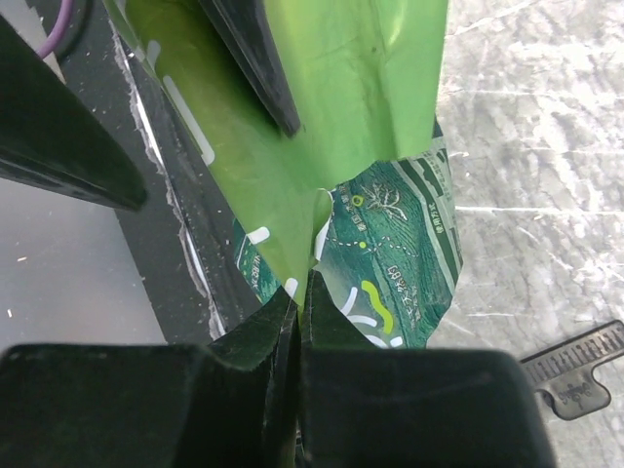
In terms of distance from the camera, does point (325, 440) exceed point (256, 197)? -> No.
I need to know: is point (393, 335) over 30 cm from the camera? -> No.
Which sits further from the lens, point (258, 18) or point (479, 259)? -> point (479, 259)
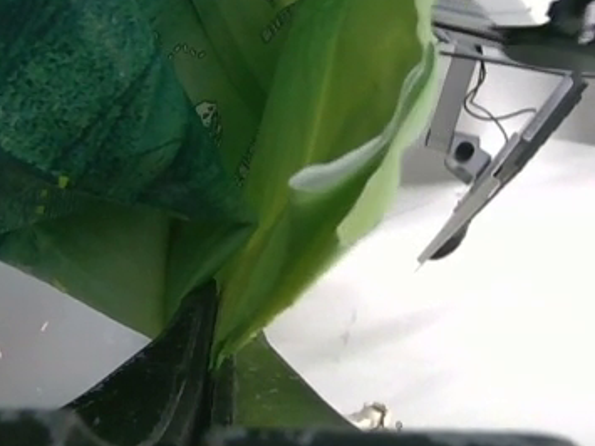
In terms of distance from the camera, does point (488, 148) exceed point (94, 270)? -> Yes.
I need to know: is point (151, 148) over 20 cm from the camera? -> No.
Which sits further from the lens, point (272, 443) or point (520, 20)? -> point (520, 20)
